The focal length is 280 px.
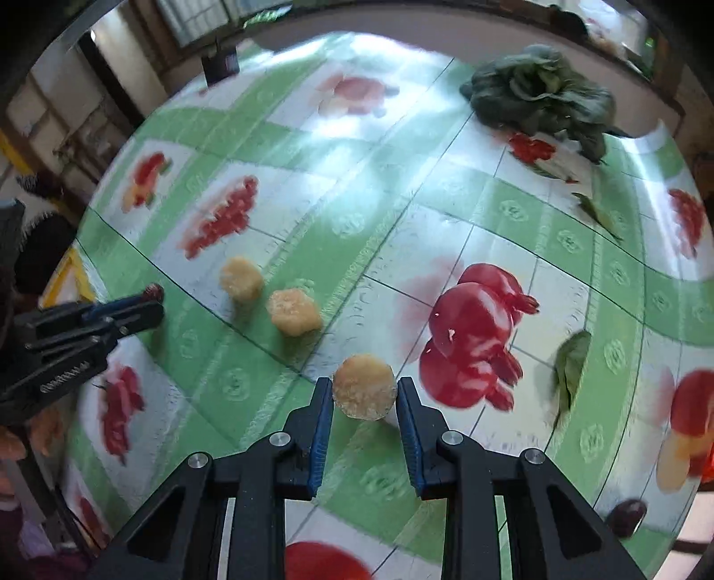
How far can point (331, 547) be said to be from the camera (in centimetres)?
11.2

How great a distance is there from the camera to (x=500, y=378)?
0.434ft

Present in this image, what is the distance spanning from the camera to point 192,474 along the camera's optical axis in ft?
0.18

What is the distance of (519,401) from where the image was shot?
0.13 m

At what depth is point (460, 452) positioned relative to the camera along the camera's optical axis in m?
0.07

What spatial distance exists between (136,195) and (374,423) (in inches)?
14.82

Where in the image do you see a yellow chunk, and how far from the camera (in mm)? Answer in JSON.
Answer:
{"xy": [364, 393], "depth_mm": 111}

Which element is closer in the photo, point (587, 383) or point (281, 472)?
point (281, 472)

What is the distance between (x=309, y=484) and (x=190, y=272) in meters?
0.19

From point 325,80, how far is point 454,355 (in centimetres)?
33.6

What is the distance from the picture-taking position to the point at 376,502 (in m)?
0.12

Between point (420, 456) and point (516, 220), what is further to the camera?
point (516, 220)

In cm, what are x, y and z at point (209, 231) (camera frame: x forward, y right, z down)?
(20.3, -12.8, -7.3)

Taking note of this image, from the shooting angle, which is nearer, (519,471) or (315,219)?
(519,471)

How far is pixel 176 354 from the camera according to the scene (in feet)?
0.55

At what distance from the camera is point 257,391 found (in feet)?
0.49

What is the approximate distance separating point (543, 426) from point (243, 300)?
7.60 inches

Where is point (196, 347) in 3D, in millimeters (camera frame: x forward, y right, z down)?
(165, -112, 21)
